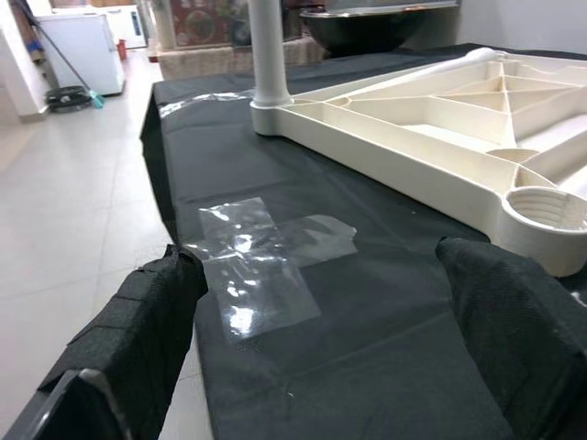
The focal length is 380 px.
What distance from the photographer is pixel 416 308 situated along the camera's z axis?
0.704ft

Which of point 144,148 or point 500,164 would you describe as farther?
point 144,148

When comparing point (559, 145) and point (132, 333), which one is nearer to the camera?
point (132, 333)

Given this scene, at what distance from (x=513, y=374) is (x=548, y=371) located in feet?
0.034

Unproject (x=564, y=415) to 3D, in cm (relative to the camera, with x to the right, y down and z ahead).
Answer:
(4.4, 3.3, 6.3)

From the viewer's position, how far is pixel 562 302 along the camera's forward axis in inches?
2.62

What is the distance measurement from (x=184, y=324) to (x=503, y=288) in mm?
72

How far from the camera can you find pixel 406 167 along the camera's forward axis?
310 millimetres

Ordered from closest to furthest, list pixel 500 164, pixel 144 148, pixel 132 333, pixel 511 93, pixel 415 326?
pixel 132 333, pixel 415 326, pixel 500 164, pixel 511 93, pixel 144 148

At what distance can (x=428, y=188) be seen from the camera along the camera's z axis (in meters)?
0.297

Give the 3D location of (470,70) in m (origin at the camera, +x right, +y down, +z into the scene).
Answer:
(0.269, -0.235, 0.583)

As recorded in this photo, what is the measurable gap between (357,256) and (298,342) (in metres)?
0.082

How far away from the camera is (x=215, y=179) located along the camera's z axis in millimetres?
377

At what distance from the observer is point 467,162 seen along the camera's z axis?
0.982ft

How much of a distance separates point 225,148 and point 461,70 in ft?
1.264

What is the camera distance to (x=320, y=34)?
106.2 centimetres

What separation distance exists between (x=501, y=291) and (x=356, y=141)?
0.293 metres

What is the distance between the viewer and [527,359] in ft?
0.225

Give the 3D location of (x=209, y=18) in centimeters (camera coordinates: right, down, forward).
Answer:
(-28.7, -64.5, 119.0)

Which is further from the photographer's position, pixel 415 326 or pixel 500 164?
pixel 500 164

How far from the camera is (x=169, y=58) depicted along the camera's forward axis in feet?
3.859

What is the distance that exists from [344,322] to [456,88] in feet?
1.628

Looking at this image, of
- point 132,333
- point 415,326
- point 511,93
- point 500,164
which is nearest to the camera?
point 132,333
